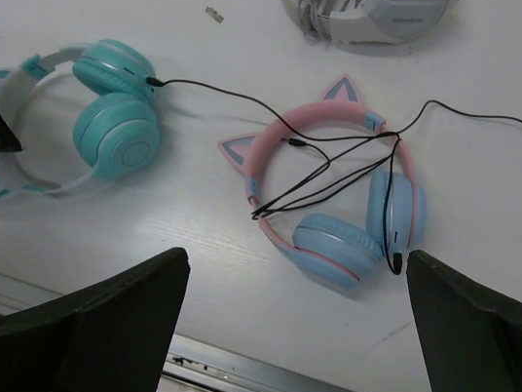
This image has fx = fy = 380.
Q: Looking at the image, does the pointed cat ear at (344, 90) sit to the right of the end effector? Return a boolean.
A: True
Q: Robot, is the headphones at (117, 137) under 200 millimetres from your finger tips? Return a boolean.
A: False
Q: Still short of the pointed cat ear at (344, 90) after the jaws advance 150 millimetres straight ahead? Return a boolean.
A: True
